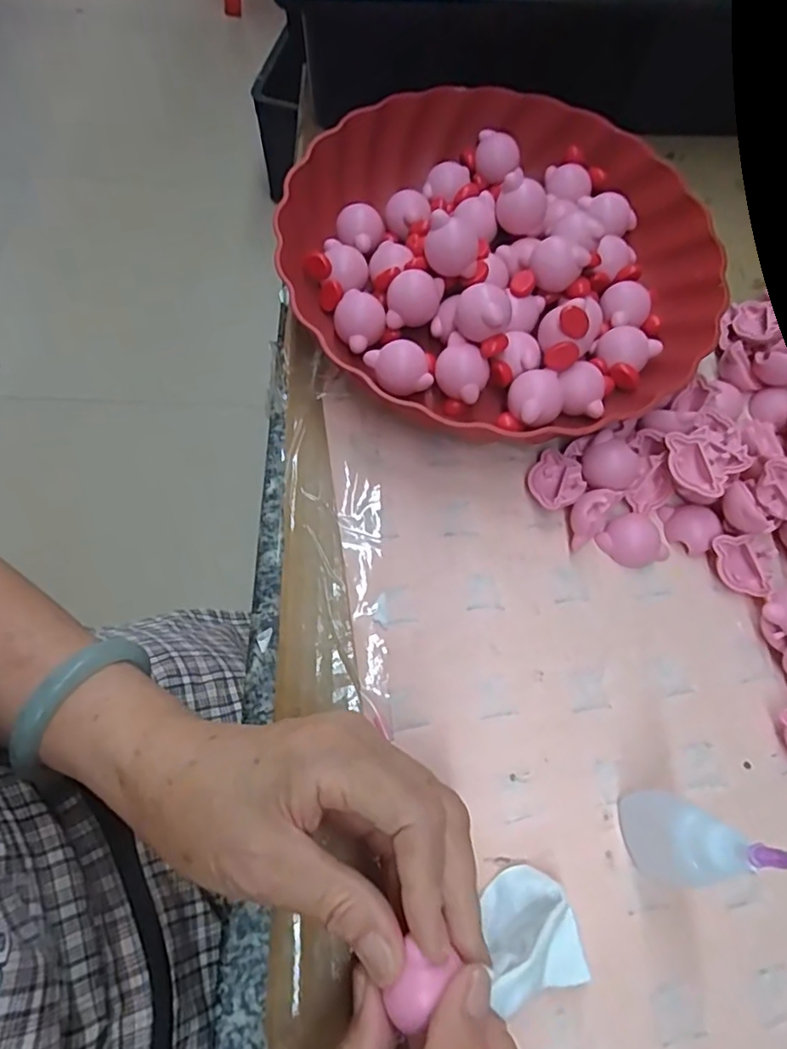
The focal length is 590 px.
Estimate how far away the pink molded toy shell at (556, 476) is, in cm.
32.0
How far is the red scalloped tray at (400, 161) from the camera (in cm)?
35.4
